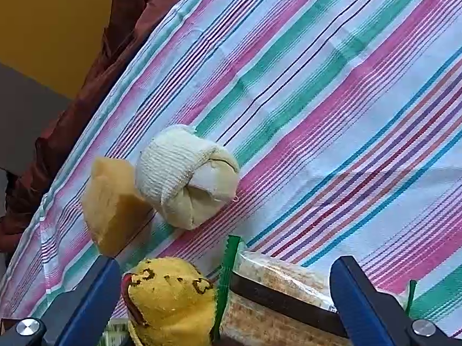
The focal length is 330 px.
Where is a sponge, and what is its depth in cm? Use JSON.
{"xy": [113, 204], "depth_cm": 25.0}
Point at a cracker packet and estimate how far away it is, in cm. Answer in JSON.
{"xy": [297, 325], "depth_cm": 13.7}
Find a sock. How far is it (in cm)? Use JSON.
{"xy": [186, 182], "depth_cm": 18.8}
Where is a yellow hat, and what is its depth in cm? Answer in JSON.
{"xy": [173, 318], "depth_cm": 17.1}
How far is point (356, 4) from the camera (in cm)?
18.4
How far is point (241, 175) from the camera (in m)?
0.214
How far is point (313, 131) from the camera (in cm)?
18.7
